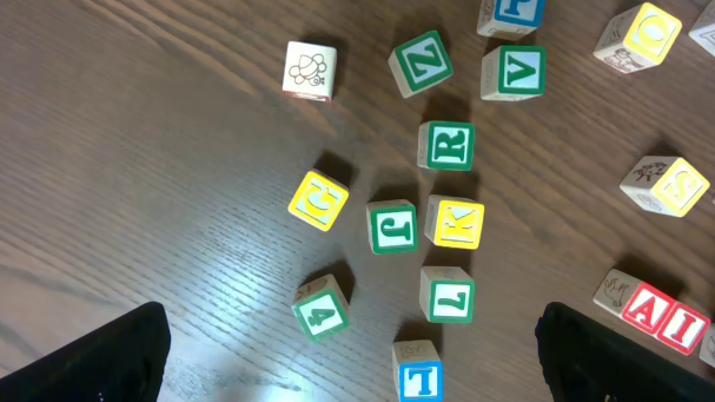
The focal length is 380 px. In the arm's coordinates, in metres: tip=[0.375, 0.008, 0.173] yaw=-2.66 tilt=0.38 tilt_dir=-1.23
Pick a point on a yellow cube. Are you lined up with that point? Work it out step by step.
Yellow cube: pixel (319, 197)
Where the gripper would land: (335, 224)
Error right in the image: about -0.009 m
Error up in the image: about 0.017 m
Image right, in the arm's axes = (cos(yaw), sin(yaw)) = (cos(-2.66), sin(-2.66)) = (-0.886, -0.463)
Image up, in the arm's axes = (-sin(yaw), cos(yaw)) = (0.463, -0.886)
Move = error right * image right + error up * image up = -0.009 * (-0.886, -0.463) + 0.017 * (0.463, -0.886) = (0.016, -0.011) m
Goal = tip + move = (0.375, 0.008) + (0.016, -0.011) = (0.391, -0.003) m
Distance to move = sqrt(0.016^2 + (-0.011)^2) = 0.019 m
Lined up (within 0.02 m)? 0.019 < 0.02, so yes
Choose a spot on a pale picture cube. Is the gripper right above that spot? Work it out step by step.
Pale picture cube: pixel (666, 185)
Where the gripper would land: (335, 224)
Error right in the image: about 0.218 m
Error up in the image: about 0.027 m
Image right, in the arm's axes = (cos(yaw), sin(yaw)) = (cos(-2.66), sin(-2.66)) = (-0.886, -0.463)
Image up, in the arm's axes = (-sin(yaw), cos(yaw)) = (0.463, -0.886)
Move = error right * image right + error up * image up = 0.218 * (-0.886, -0.463) + 0.027 * (0.463, -0.886) = (-0.181, -0.125) m
Goal = tip + move = (0.375, 0.008) + (-0.181, -0.125) = (0.194, -0.117) m
Distance to move = sqrt((-0.181)^2 + (-0.125)^2) = 0.220 m
Lined up (within 0.02 m)? 0.220 >= 0.02, so no
